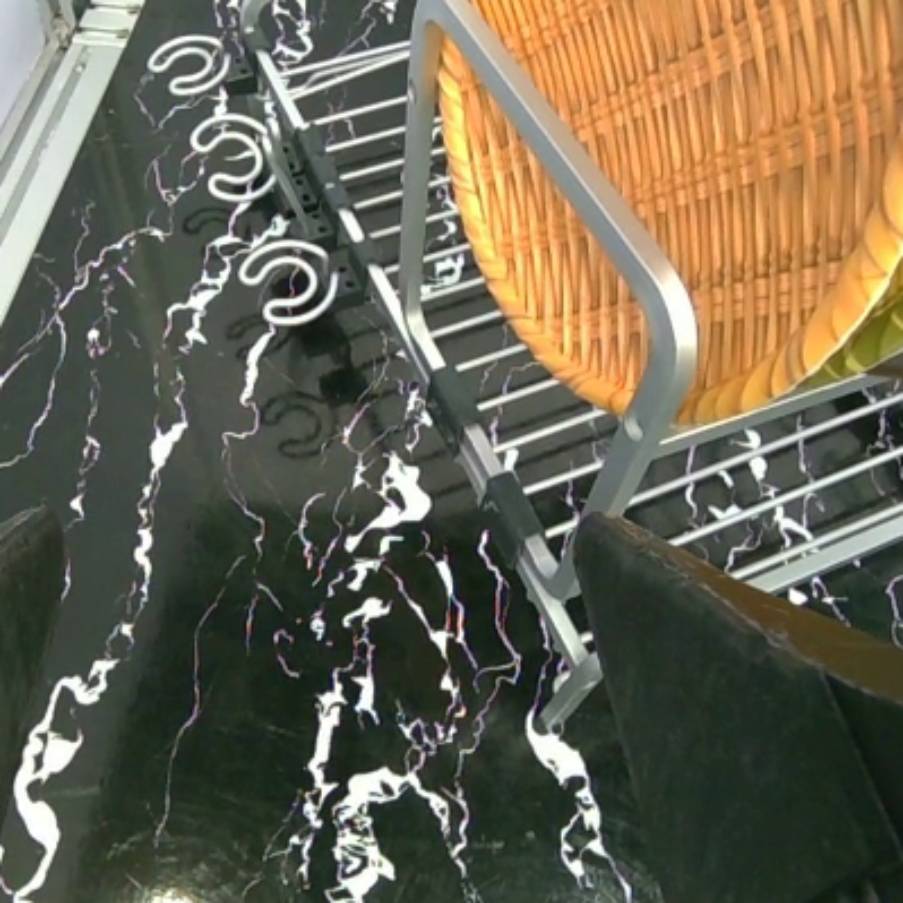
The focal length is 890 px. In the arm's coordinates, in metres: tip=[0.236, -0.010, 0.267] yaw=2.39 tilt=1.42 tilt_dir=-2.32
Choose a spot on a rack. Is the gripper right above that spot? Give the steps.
Rack: at (363, 177)
Going straight down, the gripper lands at: (333, 796)
Error right in the picture ≈ 0.016 m
Error up in the picture ≈ 0.360 m
Picture right, in the arm's axes = (cos(yaw), sin(yaw)) = (cos(2.39), sin(2.39)) = (-0.731, 0.683)
Picture up, in the arm's axes = (-sin(yaw), cos(yaw)) = (-0.683, -0.731)
Move = error right × picture right + error up × picture up = 0.016 × (-0.731, 0.683) + 0.360 × (-0.683, -0.731) = (-0.258, -0.252) m
Target = tip + move = (0.236, -0.010) + (-0.258, -0.252) = (-0.022, -0.262) m
Distance to move = √((-0.258)² + (-0.252)²) = 0.361 m
Lined up (within 0.02 m)? 0.361 ≥ 0.02, so no
